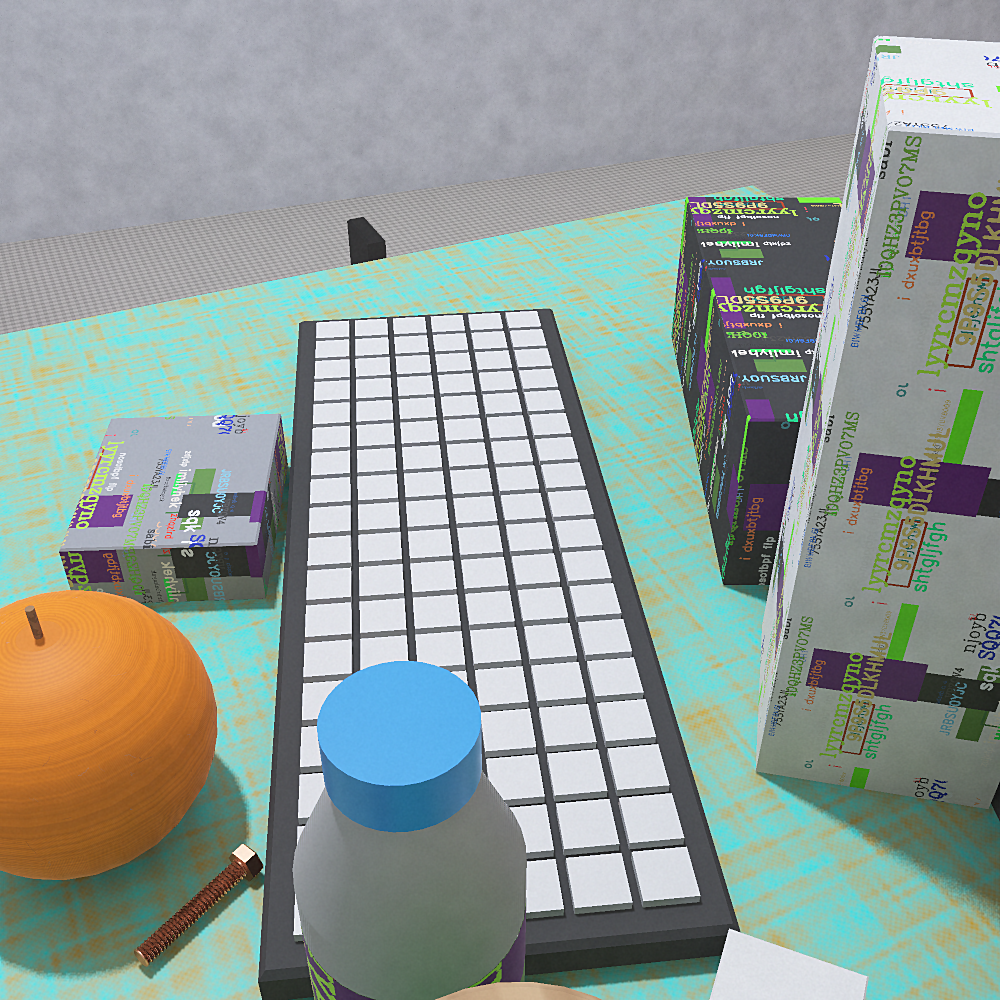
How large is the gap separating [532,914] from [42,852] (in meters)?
0.132

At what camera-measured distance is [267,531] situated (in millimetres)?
445

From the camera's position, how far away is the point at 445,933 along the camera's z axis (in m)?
0.216

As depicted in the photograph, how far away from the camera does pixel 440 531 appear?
443 millimetres

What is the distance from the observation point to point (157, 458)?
1.517 feet

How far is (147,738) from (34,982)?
0.248 ft

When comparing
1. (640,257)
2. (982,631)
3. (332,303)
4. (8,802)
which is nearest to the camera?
(8,802)

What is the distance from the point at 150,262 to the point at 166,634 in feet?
7.435

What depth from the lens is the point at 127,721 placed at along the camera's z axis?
30.5 centimetres

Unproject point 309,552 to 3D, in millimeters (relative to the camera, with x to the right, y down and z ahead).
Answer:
(-72, 20, 433)

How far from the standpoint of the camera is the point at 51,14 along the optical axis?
2.283 meters

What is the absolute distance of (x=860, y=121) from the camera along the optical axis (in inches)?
11.96

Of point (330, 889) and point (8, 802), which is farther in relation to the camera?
point (8, 802)

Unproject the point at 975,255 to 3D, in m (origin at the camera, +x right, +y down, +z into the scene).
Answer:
(0.106, -0.054, 0.256)

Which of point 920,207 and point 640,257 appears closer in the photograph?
point 920,207

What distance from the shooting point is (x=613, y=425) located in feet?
1.743

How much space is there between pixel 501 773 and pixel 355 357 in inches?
10.36

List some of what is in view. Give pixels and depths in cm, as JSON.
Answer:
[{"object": "keyboard", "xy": [502, 595], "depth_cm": 41.4}, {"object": "bolt", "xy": [201, 903], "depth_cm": 32.6}]
